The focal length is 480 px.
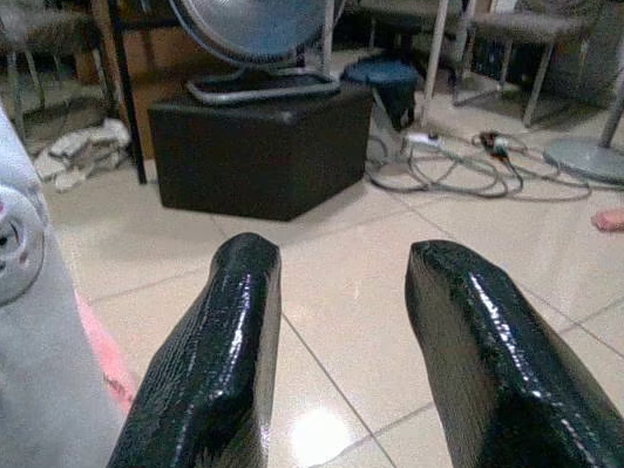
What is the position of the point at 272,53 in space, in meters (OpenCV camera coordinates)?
(-0.094, -0.431, 1.123)

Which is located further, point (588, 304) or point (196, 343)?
point (588, 304)

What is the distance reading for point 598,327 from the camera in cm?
95.2

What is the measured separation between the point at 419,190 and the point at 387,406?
0.72m

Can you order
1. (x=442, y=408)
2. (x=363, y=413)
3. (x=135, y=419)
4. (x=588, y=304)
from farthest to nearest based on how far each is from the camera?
(x=588, y=304)
(x=363, y=413)
(x=442, y=408)
(x=135, y=419)

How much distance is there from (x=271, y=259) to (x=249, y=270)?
0.033 feet

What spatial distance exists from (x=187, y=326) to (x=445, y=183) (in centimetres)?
141.2

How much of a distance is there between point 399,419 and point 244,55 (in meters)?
0.85

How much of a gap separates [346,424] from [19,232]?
646 millimetres

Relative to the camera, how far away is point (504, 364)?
0.06 m

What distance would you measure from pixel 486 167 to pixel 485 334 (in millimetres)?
1540

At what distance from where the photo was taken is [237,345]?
6.4cm

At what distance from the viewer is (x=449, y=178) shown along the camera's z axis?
4.711 feet

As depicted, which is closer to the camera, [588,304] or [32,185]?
[32,185]

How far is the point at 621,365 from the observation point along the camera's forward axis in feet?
2.89

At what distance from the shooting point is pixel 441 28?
157.1 cm

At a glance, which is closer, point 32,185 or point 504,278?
point 504,278

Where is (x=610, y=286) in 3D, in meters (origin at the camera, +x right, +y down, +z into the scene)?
(0.652, 0.115, 1.051)

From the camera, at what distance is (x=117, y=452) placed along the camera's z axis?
5.5 centimetres

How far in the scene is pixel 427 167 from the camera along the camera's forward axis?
1488 millimetres

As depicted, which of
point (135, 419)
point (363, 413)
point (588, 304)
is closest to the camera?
point (135, 419)

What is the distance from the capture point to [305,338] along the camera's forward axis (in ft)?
2.99

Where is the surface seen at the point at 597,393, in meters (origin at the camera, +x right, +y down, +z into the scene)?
(0.036, 0.020, 0.061)
